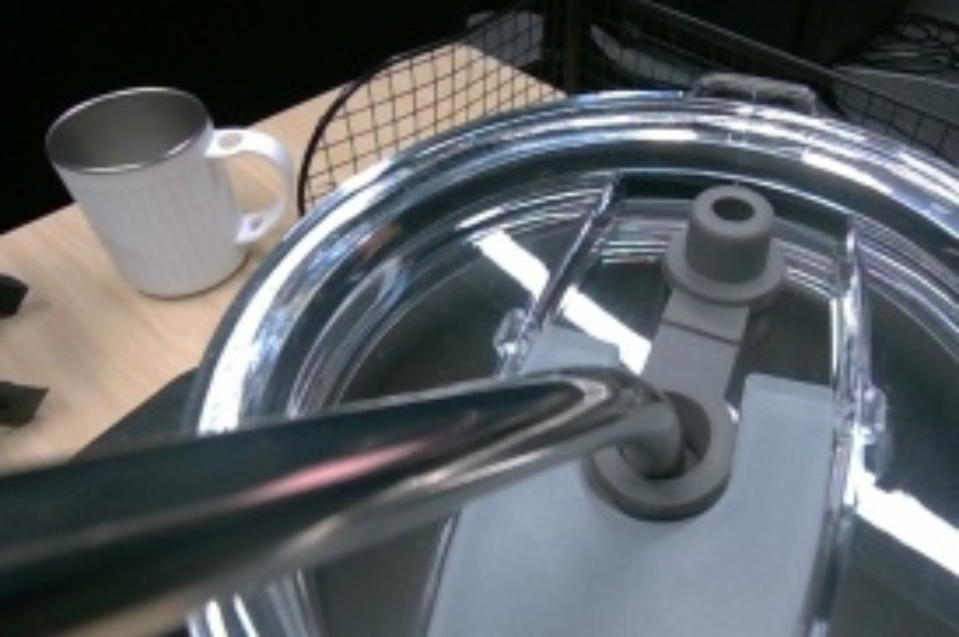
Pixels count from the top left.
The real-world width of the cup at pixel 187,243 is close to 10.3 centimeters.
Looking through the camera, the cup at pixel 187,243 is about 44.4 centimeters away.
